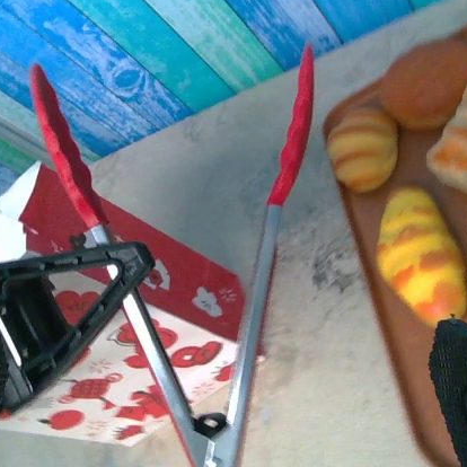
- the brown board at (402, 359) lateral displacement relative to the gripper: right by 15 cm
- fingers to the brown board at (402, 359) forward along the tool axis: 18 cm
